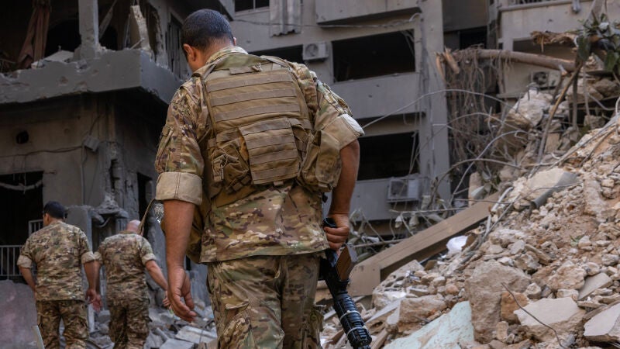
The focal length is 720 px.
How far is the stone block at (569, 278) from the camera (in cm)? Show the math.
Edges: (548, 278), (585, 278)
Actual size ≈ 22.5 cm
Size in pixels = 585 − 548 = 37 px
Depth = focal length × actual size ÷ size in pixels = 720 × 22.5 ÷ 37 = 437.8 cm
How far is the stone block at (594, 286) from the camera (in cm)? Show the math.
Edges: (577, 297), (611, 278)
Actual size ≈ 22.6 cm
Size in pixels = √((611 − 577)² + (297 − 278)²) = 39 px
Depth = focal length × actual size ÷ size in pixels = 720 × 22.6 ÷ 39 = 417.2 cm
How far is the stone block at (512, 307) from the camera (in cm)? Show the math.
Edges: (514, 292), (514, 322)
Actual size ≈ 18.5 cm
Size in pixels = 322 − 292 = 30 px
Depth = focal length × actual size ÷ size in pixels = 720 × 18.5 ÷ 30 = 444.0 cm
